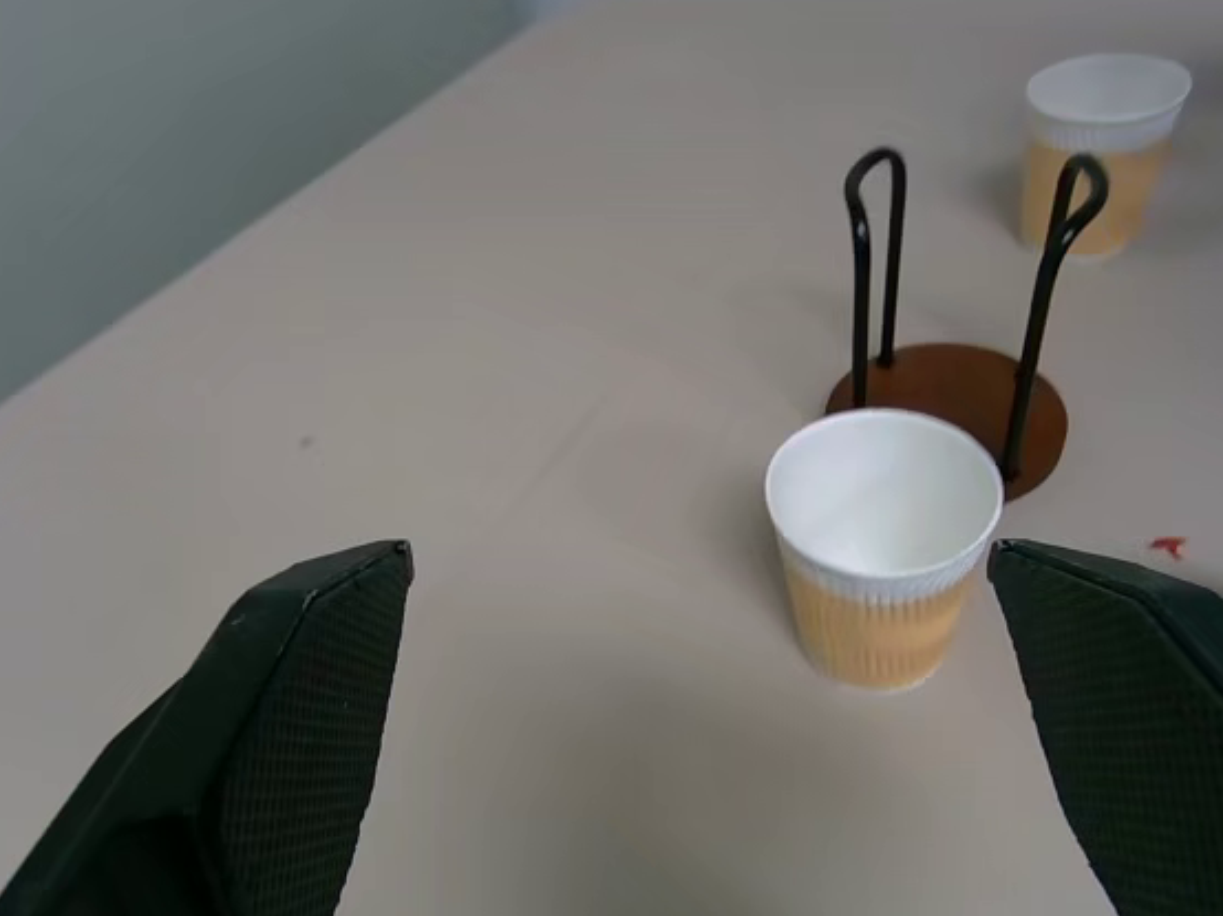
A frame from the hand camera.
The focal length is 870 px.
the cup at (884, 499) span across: 6.8 centimetres.
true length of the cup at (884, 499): 9.6 centimetres.
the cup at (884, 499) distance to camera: 30.7 centimetres.
